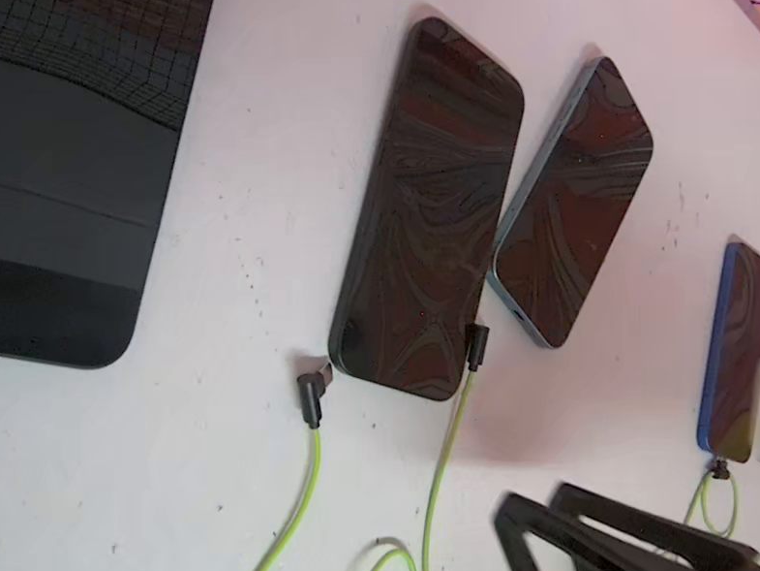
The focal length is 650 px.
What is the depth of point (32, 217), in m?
0.183
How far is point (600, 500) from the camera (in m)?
0.282
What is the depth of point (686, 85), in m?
0.440
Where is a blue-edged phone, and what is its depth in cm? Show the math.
Pixel: (744, 295)
Endpoints: (721, 457), (753, 249)
Apparent size = sqrt((753 - 721)^2 + (457 - 249)^2) = 210 px
True size ≈ 14.9 cm
Depth = focal length * true size / apparent size = 650 * 14.9 / 210 = 46.1 cm
